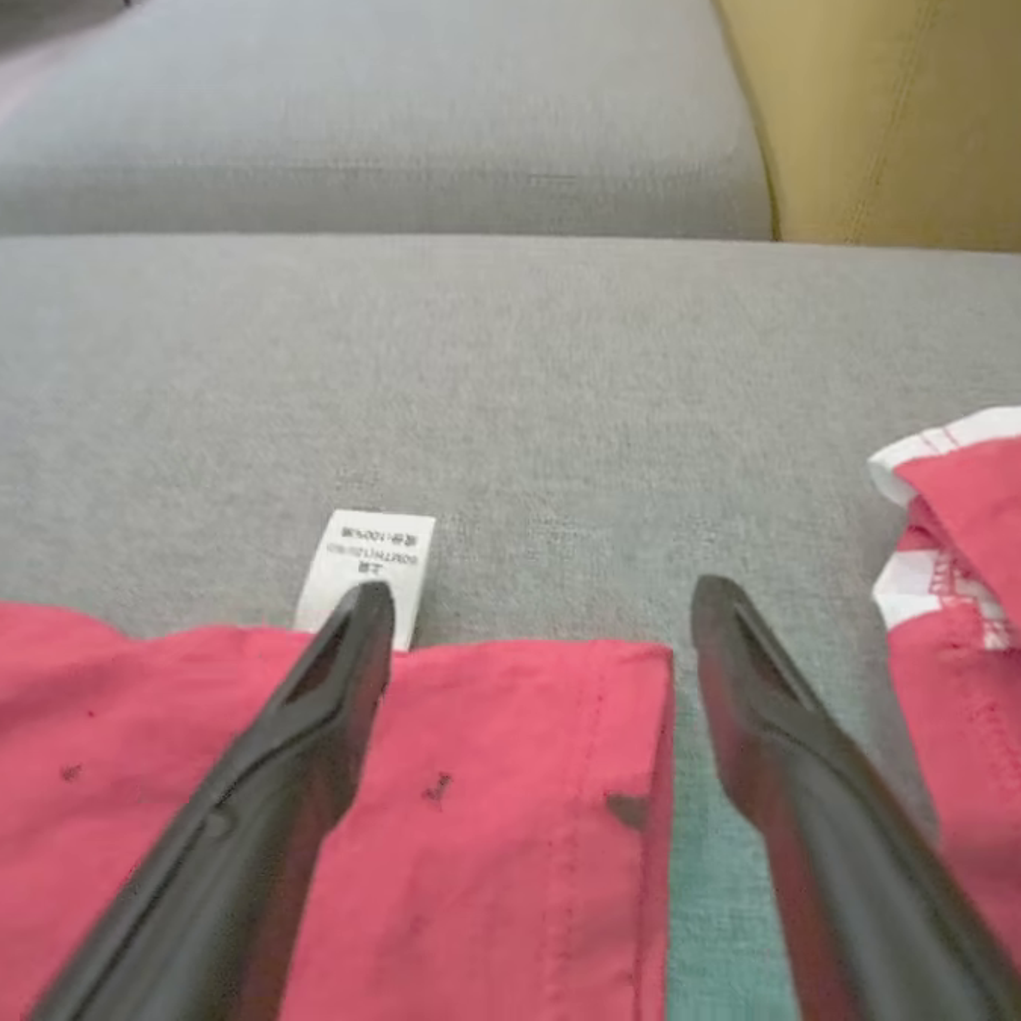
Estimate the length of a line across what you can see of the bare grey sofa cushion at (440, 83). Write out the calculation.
True span: about 51.0 cm
Edges: (48, 81), (739, 85)
Apparent span = sqrt((739 - 48)^2 + (85 - 81)^2) = 691 px
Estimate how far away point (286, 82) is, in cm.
50.4
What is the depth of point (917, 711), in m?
0.134
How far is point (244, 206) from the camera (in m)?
0.487
